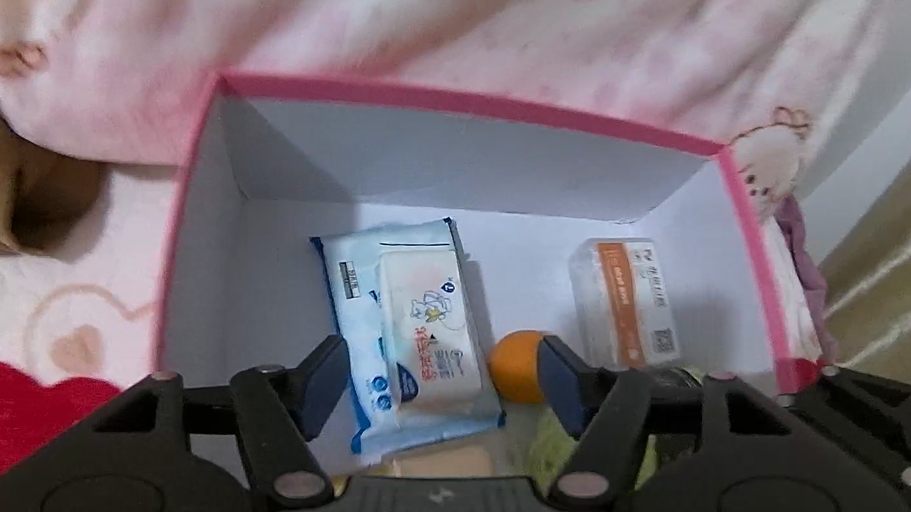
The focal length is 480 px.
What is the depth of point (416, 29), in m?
0.22
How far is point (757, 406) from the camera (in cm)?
7.6
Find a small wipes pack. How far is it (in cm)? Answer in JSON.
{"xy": [433, 331], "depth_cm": 23.8}
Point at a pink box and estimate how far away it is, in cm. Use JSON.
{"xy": [471, 101], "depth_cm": 21.8}
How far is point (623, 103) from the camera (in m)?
0.26
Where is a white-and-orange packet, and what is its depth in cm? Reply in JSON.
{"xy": [624, 309], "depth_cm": 27.8}
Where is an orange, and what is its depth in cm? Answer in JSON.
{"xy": [516, 364], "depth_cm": 24.3}
